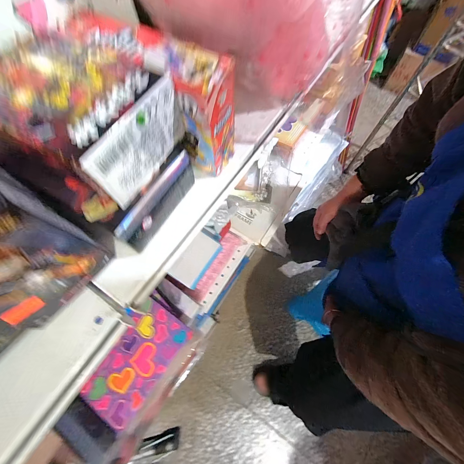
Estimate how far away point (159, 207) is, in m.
0.185
